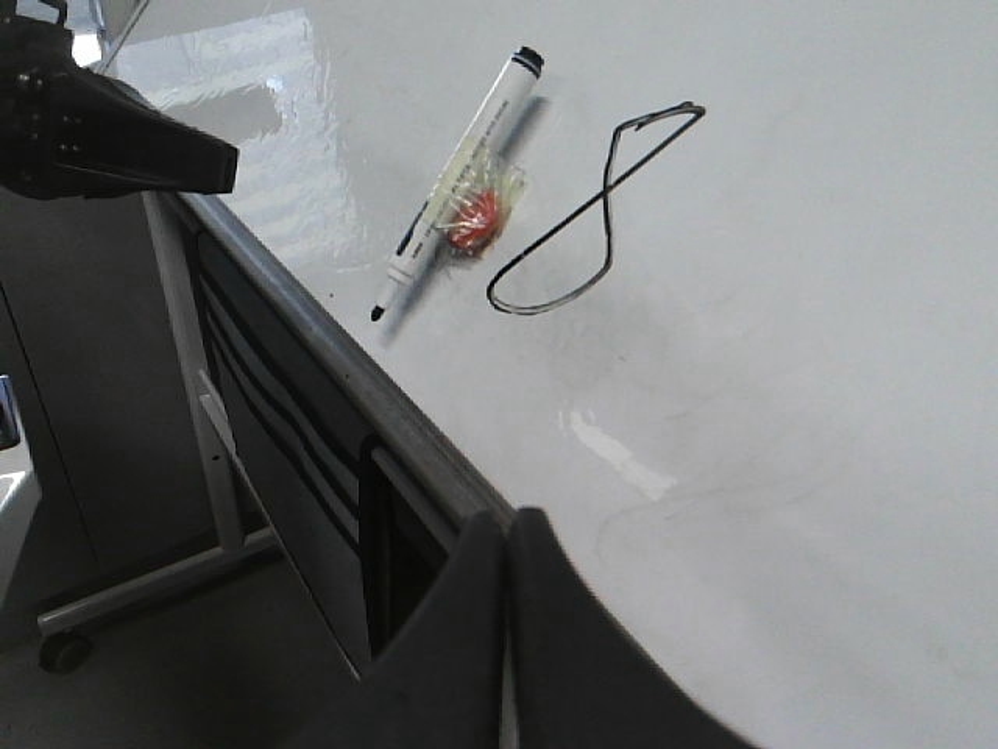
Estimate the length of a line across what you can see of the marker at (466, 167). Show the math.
Actual span ≈ 13.6 cm
Endpoints: (376, 320), (535, 52)
Apparent span = √((535 - 376)² + (320 - 52)²) = 312 px
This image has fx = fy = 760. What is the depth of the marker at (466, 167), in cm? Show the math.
Distance = focal length × actual span / apparent span = 760 × 13.6 / 312 = 33.1 cm
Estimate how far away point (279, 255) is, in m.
0.455
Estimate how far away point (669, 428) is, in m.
0.256
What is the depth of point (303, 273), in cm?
43.3
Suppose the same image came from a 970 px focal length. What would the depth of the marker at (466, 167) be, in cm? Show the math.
Distance = focal length × actual span / apparent span = 970 × 13.6 / 312 = 42.3 cm
